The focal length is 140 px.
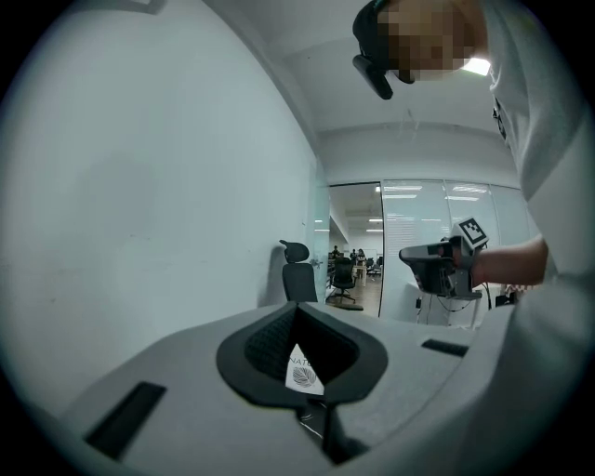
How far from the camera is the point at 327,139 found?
251.4 centimetres

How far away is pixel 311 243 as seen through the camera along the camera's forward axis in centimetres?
162.5

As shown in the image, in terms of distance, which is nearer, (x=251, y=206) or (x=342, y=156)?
(x=251, y=206)

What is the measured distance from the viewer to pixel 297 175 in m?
1.372

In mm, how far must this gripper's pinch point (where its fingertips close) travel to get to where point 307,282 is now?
987

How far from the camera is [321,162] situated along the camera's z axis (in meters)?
2.520

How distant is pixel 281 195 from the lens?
42.69 inches

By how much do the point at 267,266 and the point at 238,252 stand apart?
280 mm

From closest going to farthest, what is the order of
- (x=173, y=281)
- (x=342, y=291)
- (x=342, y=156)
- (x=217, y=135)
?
(x=173, y=281) < (x=217, y=135) < (x=342, y=156) < (x=342, y=291)

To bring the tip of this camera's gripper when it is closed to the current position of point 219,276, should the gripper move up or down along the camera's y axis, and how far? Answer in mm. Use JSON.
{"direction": "down", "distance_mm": 132}

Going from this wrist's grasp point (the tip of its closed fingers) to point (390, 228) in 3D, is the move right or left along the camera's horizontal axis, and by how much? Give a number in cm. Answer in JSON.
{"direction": "right", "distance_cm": 143.3}

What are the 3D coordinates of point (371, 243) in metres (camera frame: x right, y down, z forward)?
(2.315, 0.199, 4.054)

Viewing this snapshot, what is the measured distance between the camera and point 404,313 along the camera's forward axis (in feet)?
5.408

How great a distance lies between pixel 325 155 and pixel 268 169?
6.850ft

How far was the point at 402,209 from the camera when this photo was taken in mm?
1896

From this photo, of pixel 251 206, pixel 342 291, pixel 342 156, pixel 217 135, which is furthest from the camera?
pixel 342 291

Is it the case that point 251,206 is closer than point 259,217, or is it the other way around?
point 251,206

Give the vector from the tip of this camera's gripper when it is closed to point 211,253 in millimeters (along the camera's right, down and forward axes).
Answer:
(-379, 19, 445)

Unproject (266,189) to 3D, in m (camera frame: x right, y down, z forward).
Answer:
(-0.204, -0.320, 0.904)

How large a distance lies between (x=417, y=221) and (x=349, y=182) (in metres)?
1.298

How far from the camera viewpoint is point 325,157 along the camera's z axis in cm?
249.2

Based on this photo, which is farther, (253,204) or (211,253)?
(253,204)

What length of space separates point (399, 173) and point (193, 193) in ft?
8.983

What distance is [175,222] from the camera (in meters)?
0.411

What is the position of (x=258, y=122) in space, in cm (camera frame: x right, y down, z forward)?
(-25.6, -77.6, 77.8)

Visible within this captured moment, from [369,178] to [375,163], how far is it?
0.321m

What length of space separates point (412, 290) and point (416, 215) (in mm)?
1156
